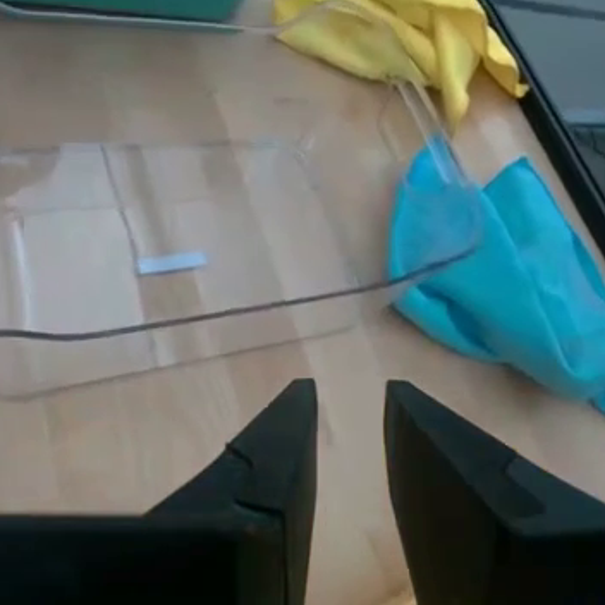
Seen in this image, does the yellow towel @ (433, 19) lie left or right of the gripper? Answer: right
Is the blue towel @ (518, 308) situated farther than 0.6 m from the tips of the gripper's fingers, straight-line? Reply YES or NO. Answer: NO
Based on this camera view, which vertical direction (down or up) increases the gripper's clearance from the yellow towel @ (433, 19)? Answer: down
